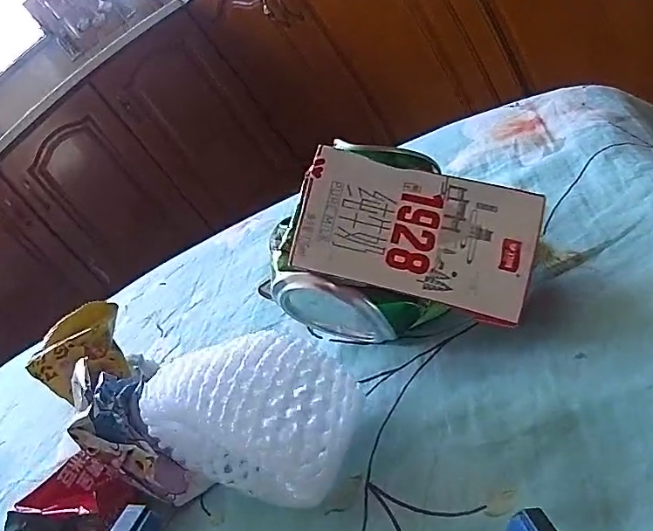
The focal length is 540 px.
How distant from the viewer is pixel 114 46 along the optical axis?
53.88 inches

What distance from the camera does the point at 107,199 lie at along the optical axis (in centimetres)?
144.9

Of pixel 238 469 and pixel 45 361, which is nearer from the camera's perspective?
pixel 238 469

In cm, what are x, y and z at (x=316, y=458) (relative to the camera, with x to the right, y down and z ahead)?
(-0.3, 6.1, 16.2)

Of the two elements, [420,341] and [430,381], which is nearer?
[430,381]

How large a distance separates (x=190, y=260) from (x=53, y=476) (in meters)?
0.26

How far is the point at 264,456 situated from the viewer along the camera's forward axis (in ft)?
0.52

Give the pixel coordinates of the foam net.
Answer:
(259, 417)

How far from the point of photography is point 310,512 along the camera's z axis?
180 millimetres

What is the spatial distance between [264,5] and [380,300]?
117.9 cm

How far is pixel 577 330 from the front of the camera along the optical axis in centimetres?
17.3

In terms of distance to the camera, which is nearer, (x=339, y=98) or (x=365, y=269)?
(x=365, y=269)

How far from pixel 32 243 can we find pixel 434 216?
4.768 feet

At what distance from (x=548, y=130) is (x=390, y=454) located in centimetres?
21.0

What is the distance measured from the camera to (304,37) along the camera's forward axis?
1178 millimetres

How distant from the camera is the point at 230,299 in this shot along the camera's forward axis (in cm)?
34.9

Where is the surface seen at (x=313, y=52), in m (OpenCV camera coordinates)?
(-0.030, -0.504, 1.198)

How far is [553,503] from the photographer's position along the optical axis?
131 millimetres
